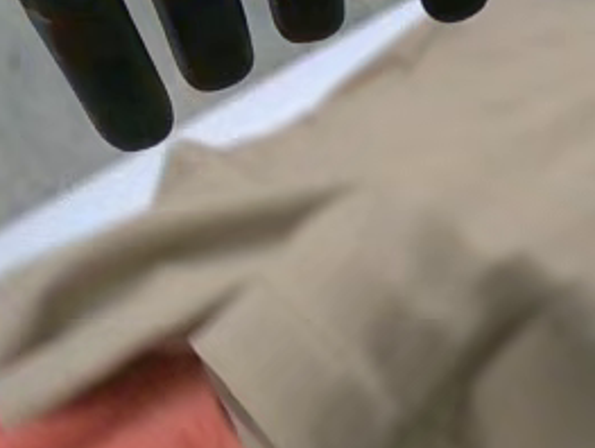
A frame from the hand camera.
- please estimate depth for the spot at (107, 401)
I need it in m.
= 0.351
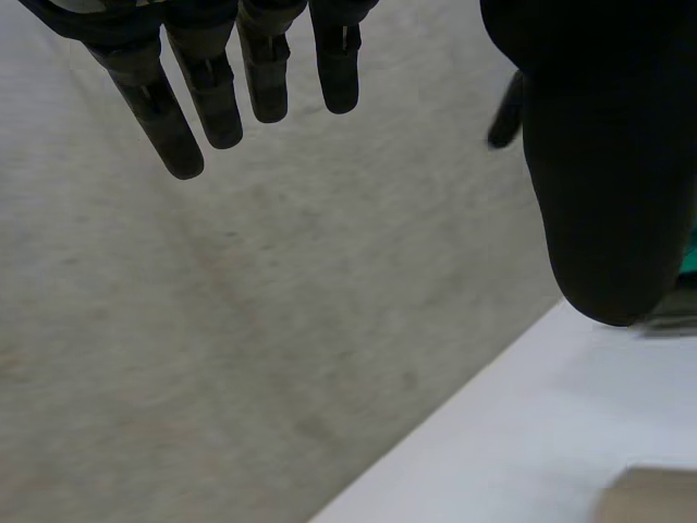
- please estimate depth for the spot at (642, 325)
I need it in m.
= 0.563
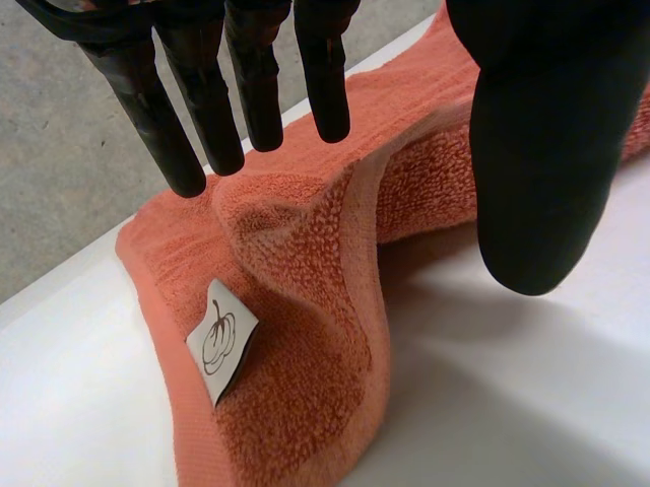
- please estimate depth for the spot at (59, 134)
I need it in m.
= 0.512
